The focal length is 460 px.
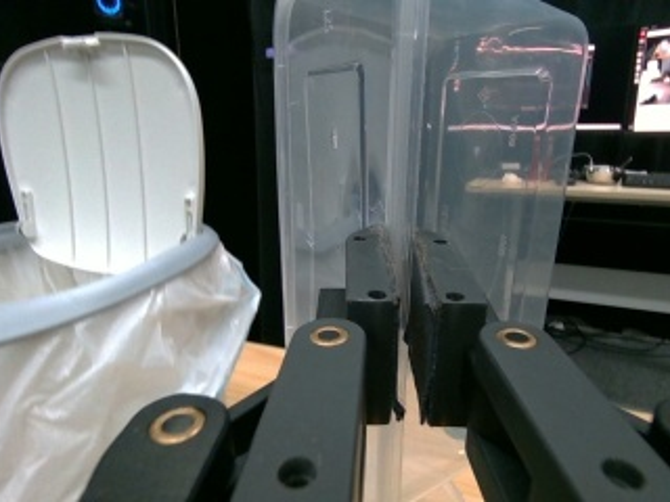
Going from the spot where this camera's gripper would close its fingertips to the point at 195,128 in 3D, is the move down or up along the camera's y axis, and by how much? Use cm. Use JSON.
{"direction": "up", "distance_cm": 8.0}

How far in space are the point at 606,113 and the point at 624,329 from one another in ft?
2.98

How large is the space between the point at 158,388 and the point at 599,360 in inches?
74.18

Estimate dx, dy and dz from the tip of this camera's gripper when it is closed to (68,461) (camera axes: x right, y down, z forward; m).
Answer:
(-0.124, 0.080, 0.080)

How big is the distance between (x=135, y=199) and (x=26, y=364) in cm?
14.8

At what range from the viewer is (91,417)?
0.20m

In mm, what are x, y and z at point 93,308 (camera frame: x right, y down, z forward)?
(-105, 25, 203)

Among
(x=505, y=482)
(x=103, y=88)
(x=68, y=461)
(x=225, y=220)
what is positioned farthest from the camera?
(x=225, y=220)

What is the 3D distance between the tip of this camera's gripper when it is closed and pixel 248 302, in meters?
0.23

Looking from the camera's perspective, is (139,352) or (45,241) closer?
(139,352)

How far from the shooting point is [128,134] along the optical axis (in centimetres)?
29.9

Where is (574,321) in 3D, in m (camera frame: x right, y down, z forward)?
(1.061, 0.310, 1.949)

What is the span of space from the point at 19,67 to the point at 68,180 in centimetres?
8.2

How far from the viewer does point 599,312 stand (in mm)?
1884

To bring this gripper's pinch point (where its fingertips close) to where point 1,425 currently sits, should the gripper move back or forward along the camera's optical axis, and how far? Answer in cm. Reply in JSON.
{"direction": "forward", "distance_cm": 6.7}

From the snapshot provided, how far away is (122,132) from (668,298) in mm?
1875

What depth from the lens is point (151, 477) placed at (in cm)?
4.8

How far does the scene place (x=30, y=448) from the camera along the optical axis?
0.605ft

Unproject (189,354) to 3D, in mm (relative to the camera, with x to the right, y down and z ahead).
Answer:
(-81, 58, 261)

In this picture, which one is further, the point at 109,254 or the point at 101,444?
the point at 109,254

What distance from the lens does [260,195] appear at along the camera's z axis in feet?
5.09

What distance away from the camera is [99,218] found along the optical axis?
32.5cm

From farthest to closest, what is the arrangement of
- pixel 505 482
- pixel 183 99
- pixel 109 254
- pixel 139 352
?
pixel 109 254 > pixel 183 99 > pixel 139 352 > pixel 505 482

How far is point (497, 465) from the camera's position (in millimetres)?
65

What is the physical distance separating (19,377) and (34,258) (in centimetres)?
20.2

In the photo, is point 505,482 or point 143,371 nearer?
point 505,482

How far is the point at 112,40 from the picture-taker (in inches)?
11.17
